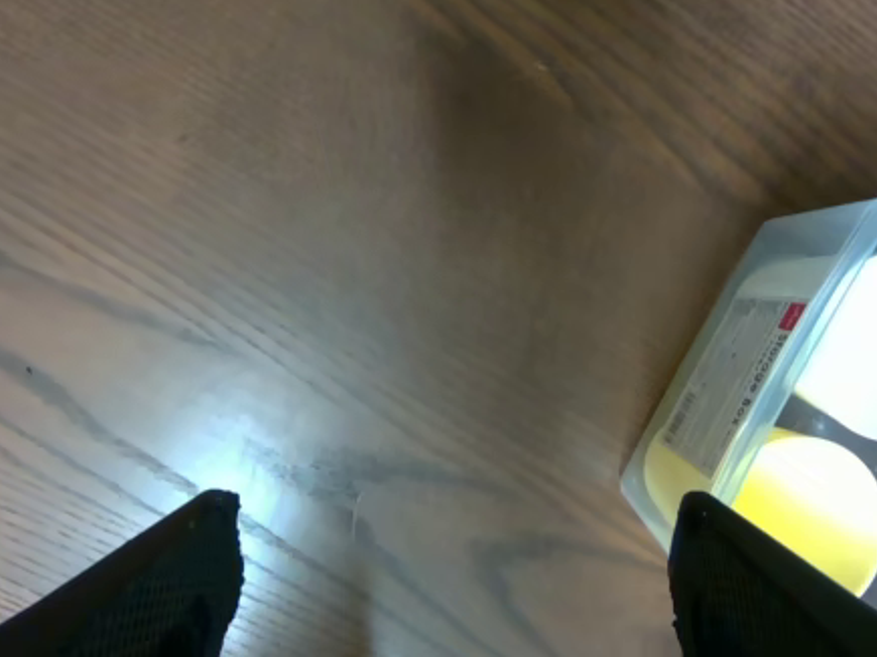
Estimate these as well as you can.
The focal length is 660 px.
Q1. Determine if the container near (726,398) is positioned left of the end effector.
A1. No

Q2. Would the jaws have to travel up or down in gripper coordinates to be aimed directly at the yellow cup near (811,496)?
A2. down

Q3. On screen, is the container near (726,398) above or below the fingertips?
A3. Above

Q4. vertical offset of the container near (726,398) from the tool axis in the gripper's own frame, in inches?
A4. 3.3 down

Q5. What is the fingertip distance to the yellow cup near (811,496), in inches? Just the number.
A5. 8.7

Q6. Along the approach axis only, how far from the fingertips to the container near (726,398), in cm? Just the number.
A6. 15.3

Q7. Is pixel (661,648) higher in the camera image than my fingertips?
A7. No

